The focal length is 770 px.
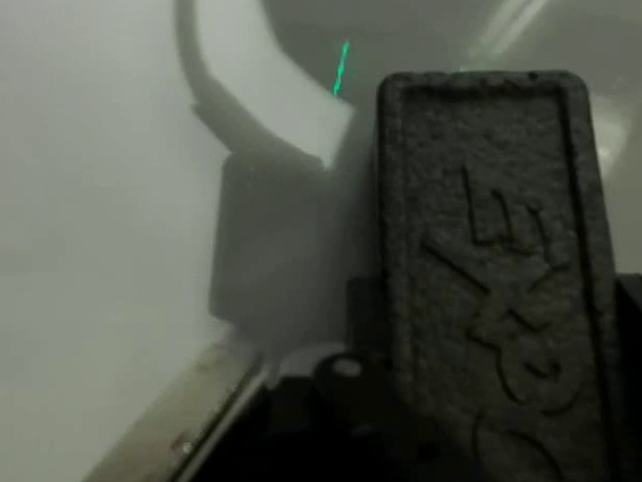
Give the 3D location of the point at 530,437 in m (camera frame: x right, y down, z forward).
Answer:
(0.039, 0.036, 0.140)

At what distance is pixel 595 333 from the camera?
5.85 inches

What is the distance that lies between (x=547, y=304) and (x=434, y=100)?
55 mm

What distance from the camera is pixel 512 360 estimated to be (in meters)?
0.15

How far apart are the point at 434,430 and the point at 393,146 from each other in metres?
0.08

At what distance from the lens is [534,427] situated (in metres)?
0.14

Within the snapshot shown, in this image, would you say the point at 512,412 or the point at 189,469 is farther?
the point at 512,412

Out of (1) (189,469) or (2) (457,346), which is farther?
(2) (457,346)

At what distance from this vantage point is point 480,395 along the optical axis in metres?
0.14

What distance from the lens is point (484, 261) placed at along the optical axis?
157 mm

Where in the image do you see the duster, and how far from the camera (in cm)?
(494, 216), 16.2 cm

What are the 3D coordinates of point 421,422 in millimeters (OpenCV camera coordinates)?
(13, 24, 101)

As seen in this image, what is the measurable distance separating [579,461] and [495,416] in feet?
0.06

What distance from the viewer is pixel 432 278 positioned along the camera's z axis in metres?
0.15

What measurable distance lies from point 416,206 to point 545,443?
0.180ft

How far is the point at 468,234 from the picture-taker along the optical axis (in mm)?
160

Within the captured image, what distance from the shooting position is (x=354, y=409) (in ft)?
0.35
